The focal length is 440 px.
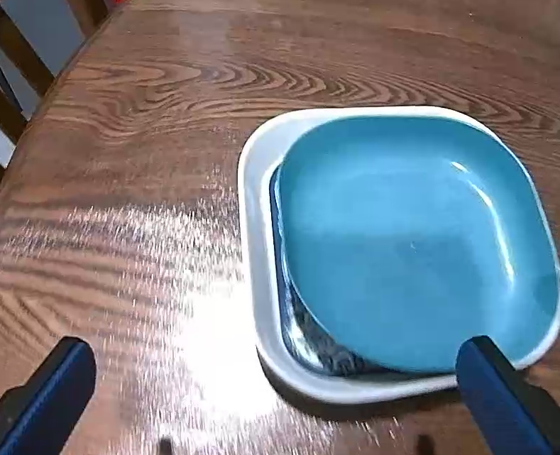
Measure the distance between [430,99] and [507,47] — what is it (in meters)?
0.119

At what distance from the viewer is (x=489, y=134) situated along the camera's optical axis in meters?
0.198

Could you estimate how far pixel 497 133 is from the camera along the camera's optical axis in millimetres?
252

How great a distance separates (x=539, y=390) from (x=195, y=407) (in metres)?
0.134

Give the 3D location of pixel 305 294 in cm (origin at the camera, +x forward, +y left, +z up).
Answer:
(18.0, -1.1, -2.8)

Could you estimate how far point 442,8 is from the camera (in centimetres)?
33.0

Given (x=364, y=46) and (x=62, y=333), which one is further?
(x=364, y=46)

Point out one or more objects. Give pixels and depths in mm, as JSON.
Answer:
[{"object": "round wooden table", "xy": [315, 37], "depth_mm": 298}, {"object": "blue square plate", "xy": [414, 243], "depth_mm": 197}, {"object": "white square plate", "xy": [258, 208], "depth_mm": 186}]

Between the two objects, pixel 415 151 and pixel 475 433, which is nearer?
pixel 475 433

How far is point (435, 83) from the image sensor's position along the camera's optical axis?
27.4 centimetres

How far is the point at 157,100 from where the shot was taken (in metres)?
0.263

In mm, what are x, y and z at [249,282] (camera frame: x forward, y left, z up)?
(167, 12, -21)

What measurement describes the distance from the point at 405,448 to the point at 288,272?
0.090m

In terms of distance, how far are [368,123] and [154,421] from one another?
0.172 m

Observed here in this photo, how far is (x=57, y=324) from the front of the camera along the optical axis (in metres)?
0.186

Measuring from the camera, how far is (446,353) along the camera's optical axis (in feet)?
0.543

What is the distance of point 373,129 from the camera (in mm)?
212

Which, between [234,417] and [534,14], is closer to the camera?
[234,417]
